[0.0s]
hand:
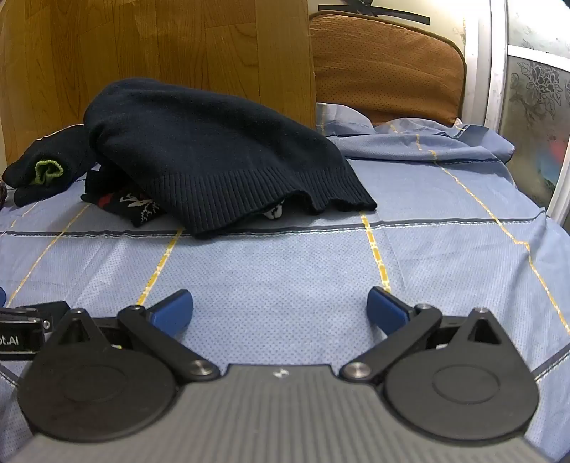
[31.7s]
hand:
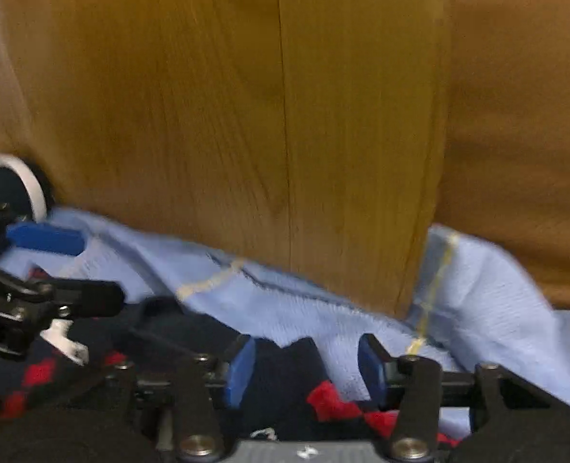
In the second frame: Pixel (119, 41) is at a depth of 200 millimeters.
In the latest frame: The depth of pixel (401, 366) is 92 millimeters.
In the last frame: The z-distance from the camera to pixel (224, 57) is 178 millimeters.
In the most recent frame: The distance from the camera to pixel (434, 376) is 81 millimeters.
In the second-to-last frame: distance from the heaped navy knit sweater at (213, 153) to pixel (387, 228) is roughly 154 millimeters
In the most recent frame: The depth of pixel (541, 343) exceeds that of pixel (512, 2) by 23 millimeters.
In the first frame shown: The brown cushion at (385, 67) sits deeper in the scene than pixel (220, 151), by 232 millimeters.
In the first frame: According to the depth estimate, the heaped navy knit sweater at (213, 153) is 205 millimeters from the camera.
